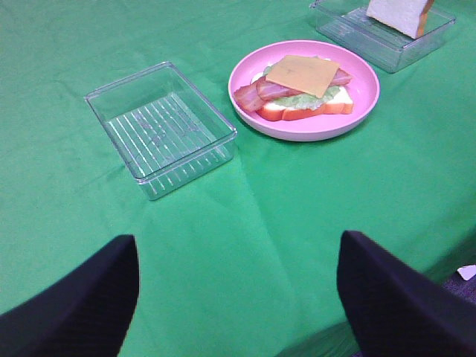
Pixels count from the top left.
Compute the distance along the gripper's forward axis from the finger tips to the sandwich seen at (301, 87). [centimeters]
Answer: 40.8 centimetres
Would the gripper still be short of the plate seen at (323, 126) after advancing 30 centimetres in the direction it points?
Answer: yep
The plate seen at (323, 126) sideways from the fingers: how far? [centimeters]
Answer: right 12.3 centimetres
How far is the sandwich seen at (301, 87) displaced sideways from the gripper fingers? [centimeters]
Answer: right 9.6 centimetres
